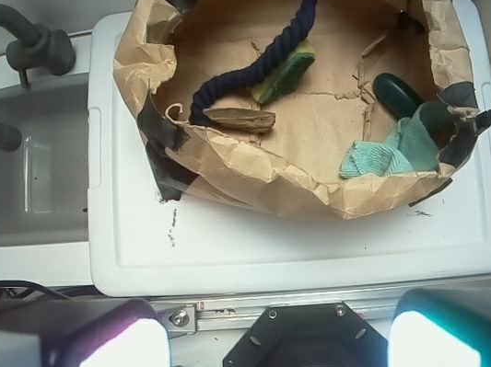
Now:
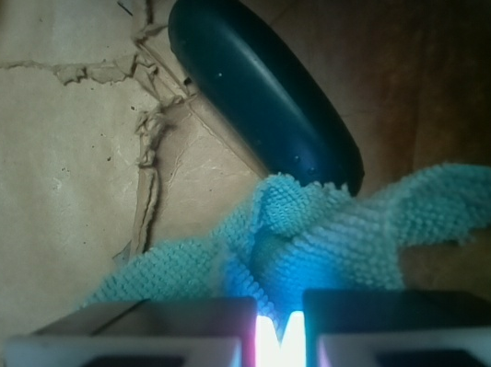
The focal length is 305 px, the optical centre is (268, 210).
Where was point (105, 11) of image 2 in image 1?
[349, 77]
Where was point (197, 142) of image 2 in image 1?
[380, 117]
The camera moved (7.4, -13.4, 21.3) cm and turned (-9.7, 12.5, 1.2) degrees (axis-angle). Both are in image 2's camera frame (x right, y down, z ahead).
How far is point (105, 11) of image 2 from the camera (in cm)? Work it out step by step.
In image 1: (349, 77)
Lens distortion: too large to triangulate
Depth by eye ~ 10.3 cm
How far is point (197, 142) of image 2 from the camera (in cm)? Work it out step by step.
In image 1: (380, 117)
Lens distortion: small
With the camera's turn undone = (380, 117) rotated by (9.7, -12.5, -1.2) degrees = (311, 62)
Disparity in x = 311 - 197 = 114 px
Pixels from centre = 311 - 268 = 43 px
Depth = (focal length * move right - pixels from centre * move ahead) / disparity = (305 * 7.4 - 43 * 21.3) / 114 = (2257 - 915.9) / 114 = 1341.1 / 114 = 11.8 cm
